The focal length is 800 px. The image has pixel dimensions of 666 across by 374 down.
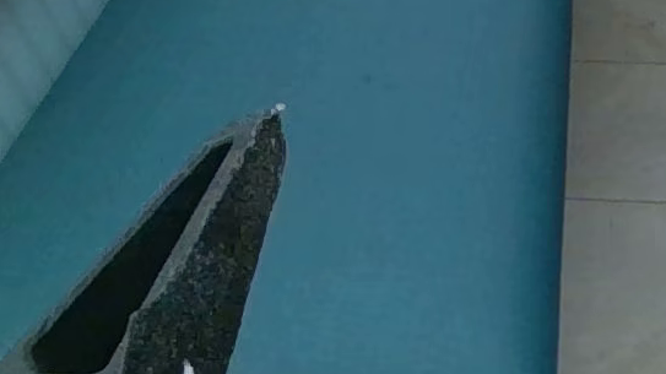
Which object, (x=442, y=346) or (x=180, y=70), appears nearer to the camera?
(x=442, y=346)

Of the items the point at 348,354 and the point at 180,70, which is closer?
the point at 348,354

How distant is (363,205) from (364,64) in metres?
0.175

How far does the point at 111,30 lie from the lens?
889 mm

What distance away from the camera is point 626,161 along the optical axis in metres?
1.189

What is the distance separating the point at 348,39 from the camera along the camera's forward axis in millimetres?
810

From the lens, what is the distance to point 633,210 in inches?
44.53

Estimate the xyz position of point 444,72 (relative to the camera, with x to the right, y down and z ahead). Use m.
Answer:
(0.107, -0.109, 0.755)

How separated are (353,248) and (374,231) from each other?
0.023 meters

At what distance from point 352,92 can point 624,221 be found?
22.15 inches

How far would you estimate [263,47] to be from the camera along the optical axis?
0.827 m

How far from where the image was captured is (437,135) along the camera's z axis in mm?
707

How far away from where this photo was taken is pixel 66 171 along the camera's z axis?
29.98 inches

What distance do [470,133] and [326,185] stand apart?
13.4 centimetres

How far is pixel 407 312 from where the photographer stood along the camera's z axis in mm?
600

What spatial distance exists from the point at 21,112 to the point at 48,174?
85mm

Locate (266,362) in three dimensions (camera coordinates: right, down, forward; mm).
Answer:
(-44, 125, 596)

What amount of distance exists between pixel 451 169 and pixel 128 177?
0.923 feet

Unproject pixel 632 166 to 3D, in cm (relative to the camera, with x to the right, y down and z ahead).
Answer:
(46.6, -3.2, 118.3)

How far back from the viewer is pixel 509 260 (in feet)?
2.022
